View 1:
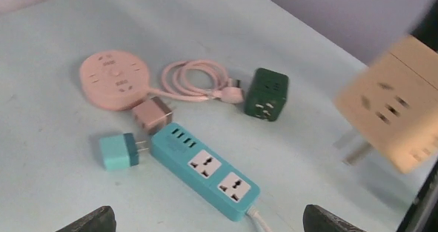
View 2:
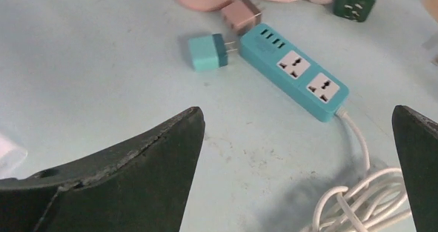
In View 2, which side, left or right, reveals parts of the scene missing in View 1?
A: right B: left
B

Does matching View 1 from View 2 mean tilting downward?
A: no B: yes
A

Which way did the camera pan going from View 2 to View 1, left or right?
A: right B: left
A

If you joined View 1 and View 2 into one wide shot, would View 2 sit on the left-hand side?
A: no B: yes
B

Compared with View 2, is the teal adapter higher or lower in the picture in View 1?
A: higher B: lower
B

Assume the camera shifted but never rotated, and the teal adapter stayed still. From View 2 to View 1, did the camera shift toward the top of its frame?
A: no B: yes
B

